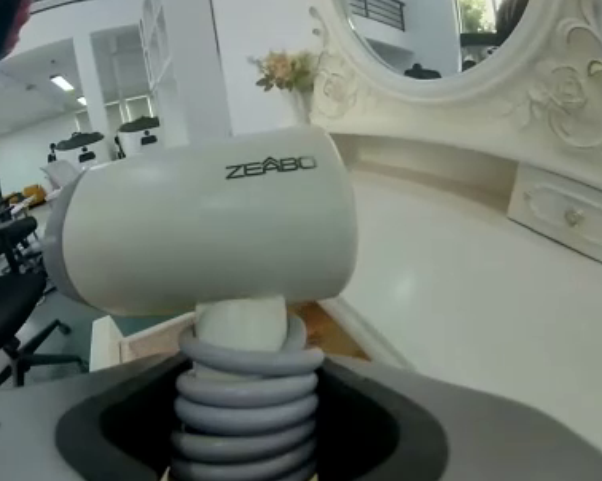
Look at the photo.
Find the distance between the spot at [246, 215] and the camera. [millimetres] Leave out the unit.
68

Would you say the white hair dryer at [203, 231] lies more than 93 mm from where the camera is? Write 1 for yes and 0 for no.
0

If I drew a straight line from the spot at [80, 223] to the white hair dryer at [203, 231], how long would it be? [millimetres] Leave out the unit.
45

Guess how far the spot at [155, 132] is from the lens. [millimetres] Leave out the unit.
1976

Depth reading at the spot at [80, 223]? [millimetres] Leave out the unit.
59

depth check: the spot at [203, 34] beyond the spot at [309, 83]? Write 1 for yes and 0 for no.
1

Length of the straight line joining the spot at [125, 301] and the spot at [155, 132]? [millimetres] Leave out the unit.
2588

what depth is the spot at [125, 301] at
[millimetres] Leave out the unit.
69

